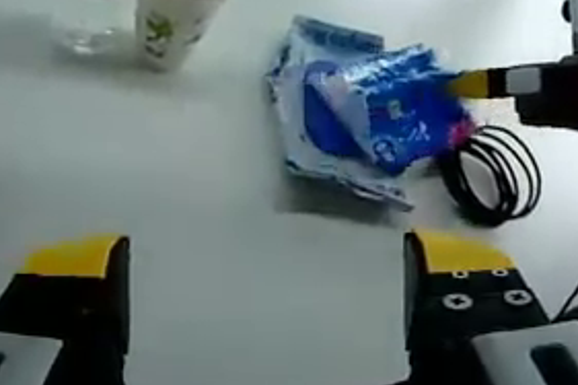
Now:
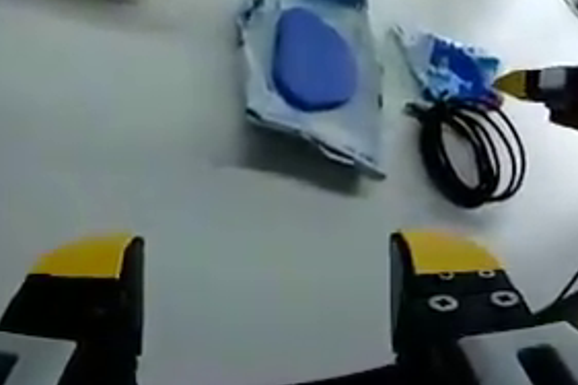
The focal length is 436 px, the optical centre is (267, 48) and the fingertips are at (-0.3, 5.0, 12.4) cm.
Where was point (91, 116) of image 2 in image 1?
[146, 180]
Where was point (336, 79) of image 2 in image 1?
[361, 122]
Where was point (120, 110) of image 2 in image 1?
[172, 172]
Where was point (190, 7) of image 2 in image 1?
[223, 70]
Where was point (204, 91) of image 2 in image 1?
[244, 148]
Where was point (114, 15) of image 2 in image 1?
[153, 83]
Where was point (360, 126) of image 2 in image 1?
[387, 163]
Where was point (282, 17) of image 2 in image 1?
[308, 70]
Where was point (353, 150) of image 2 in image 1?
[382, 187]
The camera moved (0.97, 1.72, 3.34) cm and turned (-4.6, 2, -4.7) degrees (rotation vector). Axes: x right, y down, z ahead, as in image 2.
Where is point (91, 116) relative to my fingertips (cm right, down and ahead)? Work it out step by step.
In image 1: (146, 180)
Lens distortion: too large to triangulate
Estimated depth ≈ 23.2 cm
Right of the camera ≈ -10.1 cm
Down from the camera ≈ 3.9 cm
From the fingertips = (right, down, depth) - fingertips = (-10.1, 3.9, 23.2) - (-0.3, 5.0, 12.4) = (-9.8, -1.1, 10.8) cm
Between the fingers? no
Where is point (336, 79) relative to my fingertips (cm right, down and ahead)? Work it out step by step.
In image 1: (361, 122)
Lens distortion: too large to triangulate
Estimated depth ≈ 34.0 cm
Right of the camera = (x - centre x) × depth / focal length = (336 - 267) × 34.0 / 436 = 5.4 cm
Down from the camera = (y - centre y) × depth / focal length = (79 - 48) × 34.0 / 436 = 2.4 cm
From the fingertips = (right, down, depth) - fingertips = (5.4, 2.4, 34.0) - (-0.3, 5.0, 12.4) = (5.7, -2.6, 21.6) cm
Between the fingers? no
